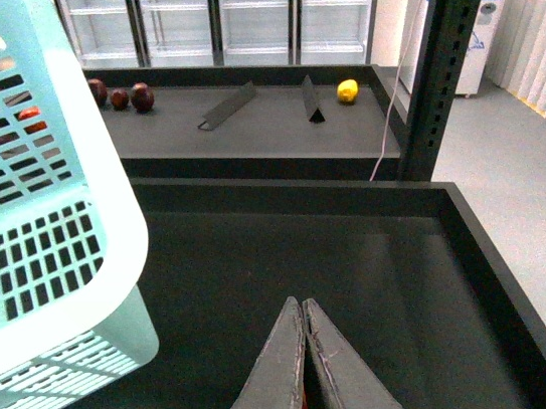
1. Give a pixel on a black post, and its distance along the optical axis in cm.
(443,77), 70.9cm
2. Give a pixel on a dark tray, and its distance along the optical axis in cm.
(469,268), 67.5cm
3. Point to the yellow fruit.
(348,89)
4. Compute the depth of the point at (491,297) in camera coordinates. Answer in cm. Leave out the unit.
60.1
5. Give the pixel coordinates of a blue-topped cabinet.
Not in view
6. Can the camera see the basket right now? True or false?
True
